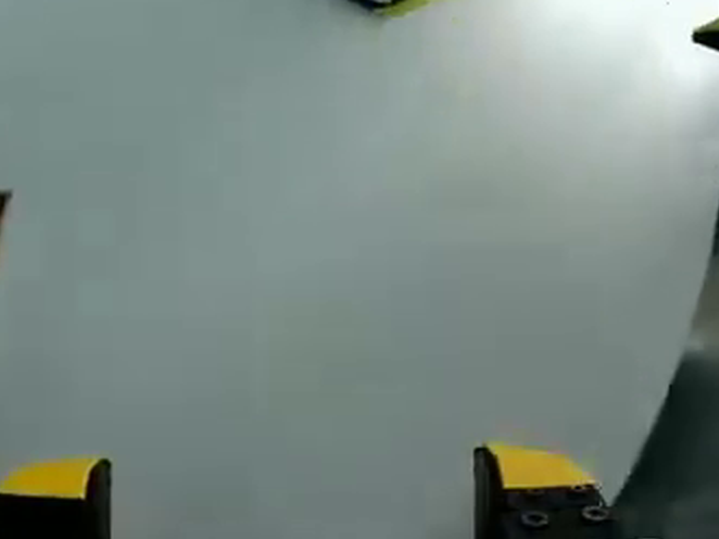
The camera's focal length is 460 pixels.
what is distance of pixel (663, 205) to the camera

27.0 centimetres

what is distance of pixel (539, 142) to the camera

26.8 centimetres

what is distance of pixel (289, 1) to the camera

29.0 centimetres

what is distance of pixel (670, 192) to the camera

27.9 centimetres

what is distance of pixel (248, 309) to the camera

19.2 centimetres

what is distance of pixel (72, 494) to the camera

7.5 centimetres

